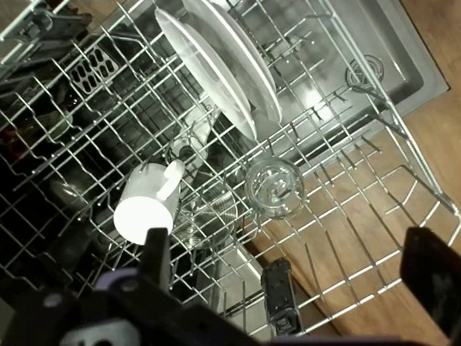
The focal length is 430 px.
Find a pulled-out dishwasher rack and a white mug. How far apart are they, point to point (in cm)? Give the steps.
Pulled-out dishwasher rack: at (422, 162), depth ≈ 50.8 cm
White mug: at (140, 213), depth ≈ 57.9 cm
Offset in the image plane ≈ 34.8 cm
Depth offset = 57.9 - 50.8 = 7.1 cm
Straight-line distance = √(offset in the image plane² + depth offset²) = √(34.8² + 7.1²) = 35.5 cm
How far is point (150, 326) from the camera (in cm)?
9.5
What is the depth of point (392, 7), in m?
0.89
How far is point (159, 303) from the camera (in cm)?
10.8
